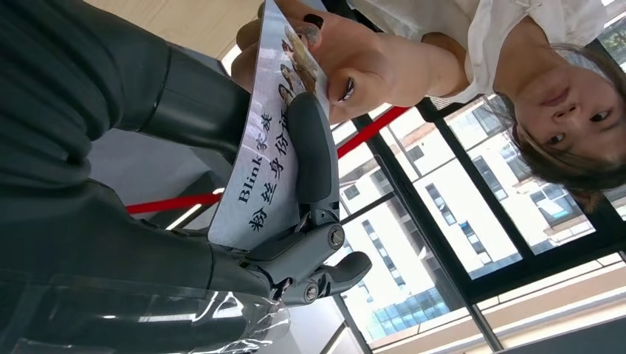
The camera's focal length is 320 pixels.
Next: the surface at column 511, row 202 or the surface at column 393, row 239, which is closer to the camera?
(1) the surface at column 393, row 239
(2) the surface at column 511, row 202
(2)
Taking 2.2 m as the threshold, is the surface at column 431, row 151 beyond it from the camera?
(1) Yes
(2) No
(1)
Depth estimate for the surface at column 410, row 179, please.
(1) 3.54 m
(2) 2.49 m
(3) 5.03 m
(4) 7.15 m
(1)
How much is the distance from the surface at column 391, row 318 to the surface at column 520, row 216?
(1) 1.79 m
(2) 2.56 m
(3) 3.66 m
(1)
